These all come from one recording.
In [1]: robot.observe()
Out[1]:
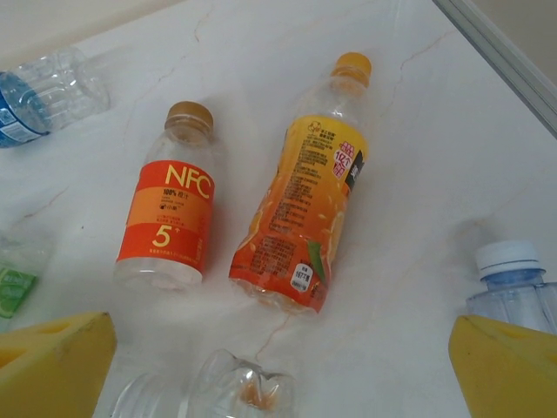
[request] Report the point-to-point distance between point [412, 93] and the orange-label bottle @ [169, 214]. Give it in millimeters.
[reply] 233
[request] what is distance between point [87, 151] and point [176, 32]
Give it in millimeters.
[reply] 173
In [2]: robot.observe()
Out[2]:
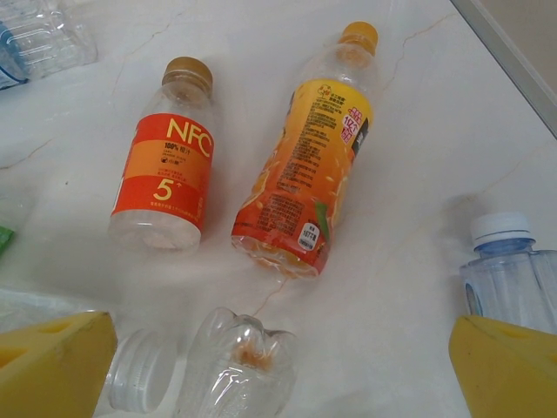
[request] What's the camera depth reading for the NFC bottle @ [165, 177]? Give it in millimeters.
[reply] 214
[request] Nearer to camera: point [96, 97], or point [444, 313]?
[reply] point [444, 313]
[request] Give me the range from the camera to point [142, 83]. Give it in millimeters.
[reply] 324
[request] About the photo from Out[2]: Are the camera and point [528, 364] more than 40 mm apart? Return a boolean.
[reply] True
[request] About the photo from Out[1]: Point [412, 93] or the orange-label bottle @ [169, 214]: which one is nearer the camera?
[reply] orange-label bottle @ [169, 214]
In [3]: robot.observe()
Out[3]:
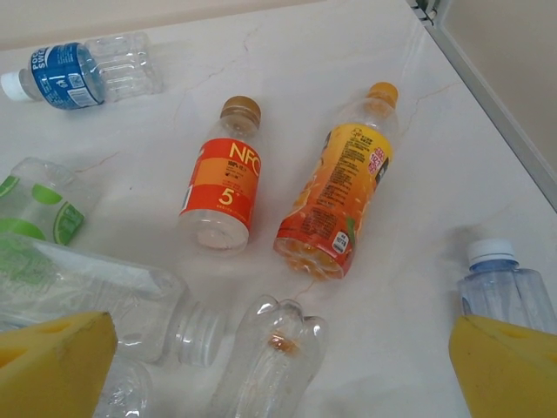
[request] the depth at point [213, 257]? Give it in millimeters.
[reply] 305
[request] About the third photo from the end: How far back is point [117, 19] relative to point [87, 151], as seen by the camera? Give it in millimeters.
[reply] 79
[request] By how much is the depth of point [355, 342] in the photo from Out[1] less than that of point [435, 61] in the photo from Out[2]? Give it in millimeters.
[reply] 82
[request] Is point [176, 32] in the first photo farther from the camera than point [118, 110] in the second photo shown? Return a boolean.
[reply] True
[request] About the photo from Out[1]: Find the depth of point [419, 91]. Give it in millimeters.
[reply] 304
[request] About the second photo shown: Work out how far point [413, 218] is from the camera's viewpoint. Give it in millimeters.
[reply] 255
